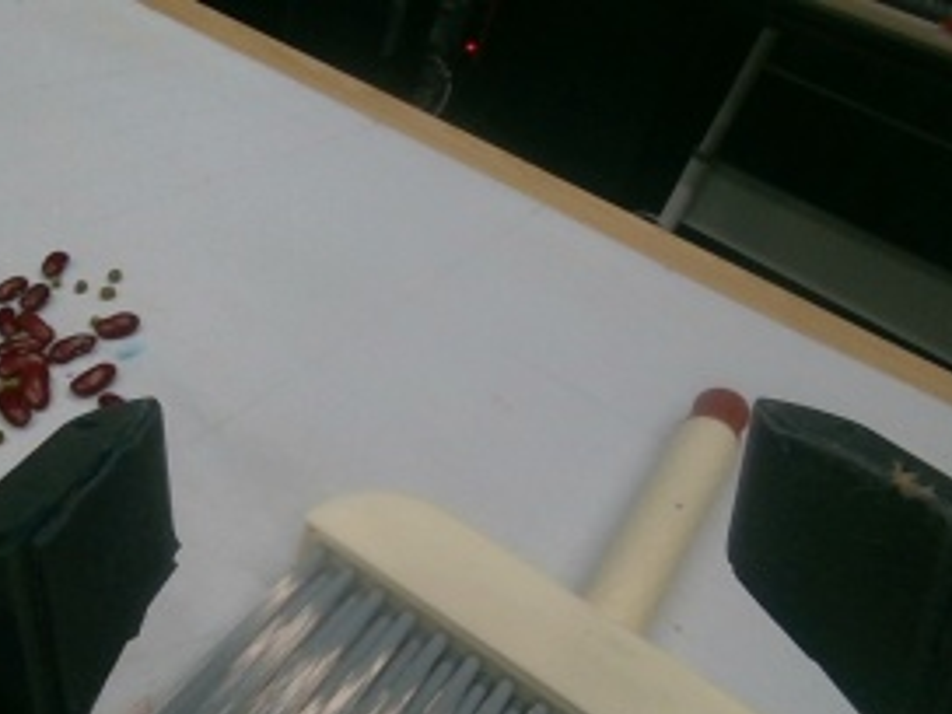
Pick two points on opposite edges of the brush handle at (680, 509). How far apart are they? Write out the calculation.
True size ≈ 2.2 cm
Edges: (645, 490), (703, 522)
Size in the image = √((703 - 645)² + (522 - 490)²) = 66 px
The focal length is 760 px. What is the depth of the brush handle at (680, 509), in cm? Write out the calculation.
Distance = focal length · true size / size in the image = 760 · 2.2 / 66 = 25.3 cm
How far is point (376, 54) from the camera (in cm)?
169.0
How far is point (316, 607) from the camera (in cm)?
19.0
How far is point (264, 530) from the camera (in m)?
0.22
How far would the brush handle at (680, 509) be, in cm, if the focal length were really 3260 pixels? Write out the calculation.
Distance = focal length · true size / size in the image = 3260 · 2.2 / 66 = 108.7 cm
